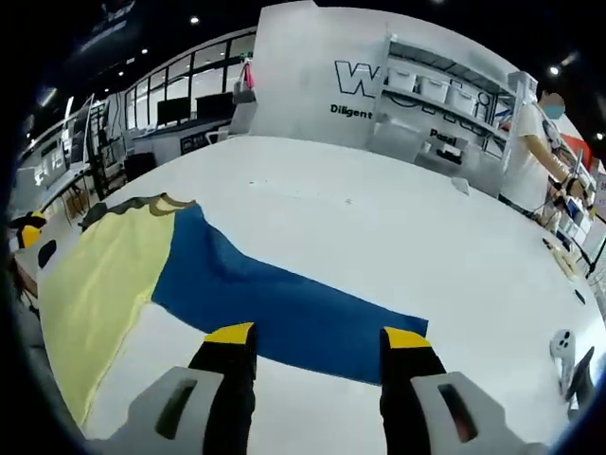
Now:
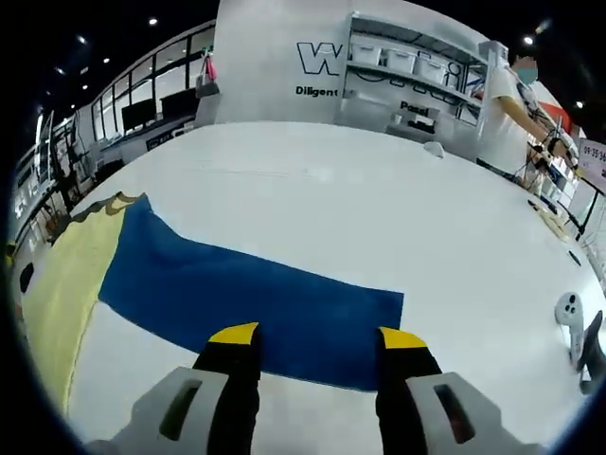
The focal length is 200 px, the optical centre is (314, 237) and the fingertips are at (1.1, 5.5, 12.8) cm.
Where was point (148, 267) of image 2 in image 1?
[204, 277]
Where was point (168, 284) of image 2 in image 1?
[228, 296]
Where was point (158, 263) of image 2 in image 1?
[215, 274]
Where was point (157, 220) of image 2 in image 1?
[214, 233]
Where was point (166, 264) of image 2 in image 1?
[223, 276]
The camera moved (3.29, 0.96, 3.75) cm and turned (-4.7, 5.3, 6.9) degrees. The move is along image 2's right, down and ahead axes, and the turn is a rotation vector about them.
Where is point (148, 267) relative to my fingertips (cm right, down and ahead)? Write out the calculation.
Same point in image 1: (204, 277)
Lens distortion: too large to triangulate
Depth ≈ 15.8 cm
Right of the camera ≈ -17.9 cm
Down from the camera ≈ 3.3 cm
From the fingertips = (right, down, depth) − fingertips = (-17.9, 3.3, 15.8) − (1.1, 5.5, 12.8) = (-19.0, -2.2, 3.0) cm
Is that point where the fingertips would close? no
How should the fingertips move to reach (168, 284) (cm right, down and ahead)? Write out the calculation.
Same point in image 1: (228, 296)
Lens distortion: too large to triangulate
Depth ≈ 14.8 cm
Right of the camera ≈ -13.8 cm
Down from the camera ≈ 4.5 cm
From the fingertips = (right, down, depth) − fingertips = (-13.8, 4.5, 14.8) − (1.1, 5.5, 12.8) = (-14.9, -1.0, 2.0) cm
Is that point where the fingertips would close? no
